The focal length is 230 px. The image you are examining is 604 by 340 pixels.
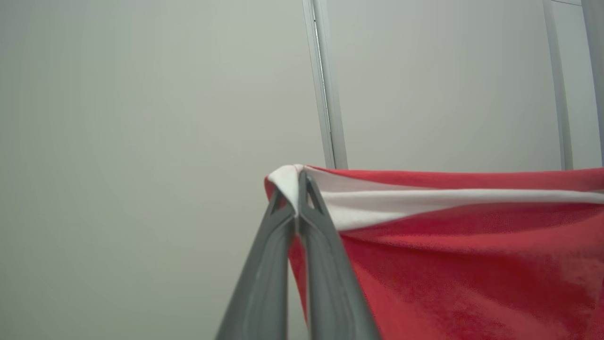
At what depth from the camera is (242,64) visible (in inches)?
22.25

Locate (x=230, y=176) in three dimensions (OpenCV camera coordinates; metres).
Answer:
(-0.176, 0.029, 0.571)

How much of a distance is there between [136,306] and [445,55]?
105.6cm

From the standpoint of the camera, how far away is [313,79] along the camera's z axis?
0.606 metres

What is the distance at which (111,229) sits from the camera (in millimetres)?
519

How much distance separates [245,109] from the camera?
1.875 ft

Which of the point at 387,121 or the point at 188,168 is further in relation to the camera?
the point at 387,121

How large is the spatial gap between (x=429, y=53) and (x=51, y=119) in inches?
37.28

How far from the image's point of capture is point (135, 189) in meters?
0.524

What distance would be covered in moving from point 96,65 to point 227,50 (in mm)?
287

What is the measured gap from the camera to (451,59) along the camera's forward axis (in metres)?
0.659

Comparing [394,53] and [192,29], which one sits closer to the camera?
[192,29]

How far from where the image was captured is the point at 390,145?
0.653 metres

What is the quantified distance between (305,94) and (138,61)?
1.289ft

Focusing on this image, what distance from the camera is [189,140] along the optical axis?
546 mm

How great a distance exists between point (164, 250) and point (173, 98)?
372mm

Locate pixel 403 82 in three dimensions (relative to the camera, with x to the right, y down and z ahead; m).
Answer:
(0.287, -0.231, 0.646)

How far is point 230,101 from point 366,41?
15.69 inches

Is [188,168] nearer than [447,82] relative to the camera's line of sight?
Yes

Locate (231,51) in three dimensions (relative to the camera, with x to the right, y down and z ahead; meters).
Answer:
(-0.171, -0.275, 0.559)

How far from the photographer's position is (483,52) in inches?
26.30
